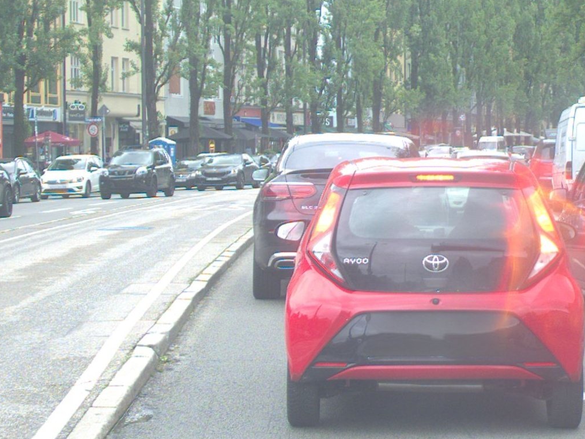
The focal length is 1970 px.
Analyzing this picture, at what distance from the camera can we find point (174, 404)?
11.9 m

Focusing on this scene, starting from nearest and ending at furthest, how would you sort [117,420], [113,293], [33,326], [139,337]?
[117,420]
[139,337]
[33,326]
[113,293]

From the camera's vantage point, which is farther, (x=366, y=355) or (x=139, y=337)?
(x=139, y=337)

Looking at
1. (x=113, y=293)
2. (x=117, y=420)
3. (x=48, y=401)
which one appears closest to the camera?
(x=117, y=420)

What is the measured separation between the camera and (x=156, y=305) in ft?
57.4

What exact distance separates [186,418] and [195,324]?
15.0 feet

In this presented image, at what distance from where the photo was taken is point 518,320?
33.6ft

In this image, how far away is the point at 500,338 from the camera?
1016cm

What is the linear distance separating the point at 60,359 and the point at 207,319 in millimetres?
3630

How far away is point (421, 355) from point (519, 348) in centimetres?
51

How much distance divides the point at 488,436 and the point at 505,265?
3.37ft

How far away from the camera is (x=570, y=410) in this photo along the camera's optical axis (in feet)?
34.5

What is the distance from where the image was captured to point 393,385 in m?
10.3

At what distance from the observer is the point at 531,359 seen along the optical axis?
10163 mm

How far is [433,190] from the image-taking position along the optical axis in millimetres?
10518

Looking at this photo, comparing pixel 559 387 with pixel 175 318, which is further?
pixel 175 318

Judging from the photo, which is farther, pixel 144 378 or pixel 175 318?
pixel 175 318

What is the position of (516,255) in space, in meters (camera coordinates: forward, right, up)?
(10.34, 1.18, -0.19)

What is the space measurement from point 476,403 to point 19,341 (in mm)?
5319

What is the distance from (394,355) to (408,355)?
0.09m

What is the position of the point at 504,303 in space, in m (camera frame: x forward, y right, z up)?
(10.25, 1.10, -0.44)

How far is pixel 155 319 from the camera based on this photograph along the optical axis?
16295 millimetres

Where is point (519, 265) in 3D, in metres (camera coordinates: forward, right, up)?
(10.25, 1.18, -0.24)
